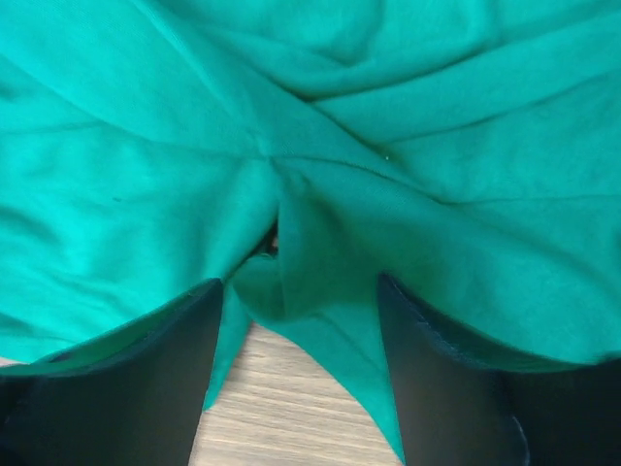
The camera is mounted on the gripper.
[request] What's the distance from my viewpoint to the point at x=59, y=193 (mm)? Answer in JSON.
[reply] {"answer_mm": 170}
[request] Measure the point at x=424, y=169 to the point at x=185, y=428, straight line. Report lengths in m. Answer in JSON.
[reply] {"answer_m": 0.108}
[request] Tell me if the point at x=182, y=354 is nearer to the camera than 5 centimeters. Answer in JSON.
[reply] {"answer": false}
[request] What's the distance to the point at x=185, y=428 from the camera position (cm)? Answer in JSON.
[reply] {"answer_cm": 10.4}
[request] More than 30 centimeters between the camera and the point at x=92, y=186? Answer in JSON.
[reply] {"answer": false}
